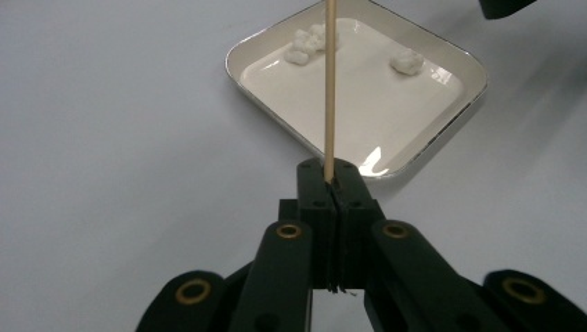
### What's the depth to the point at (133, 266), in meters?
approximately 0.153 m

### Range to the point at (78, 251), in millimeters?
approximately 156 mm

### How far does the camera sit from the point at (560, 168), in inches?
approximately 7.6 in

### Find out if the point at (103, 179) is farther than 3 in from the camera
yes

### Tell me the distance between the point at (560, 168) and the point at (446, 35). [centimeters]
approximately 14.6 cm

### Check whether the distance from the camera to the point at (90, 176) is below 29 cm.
yes

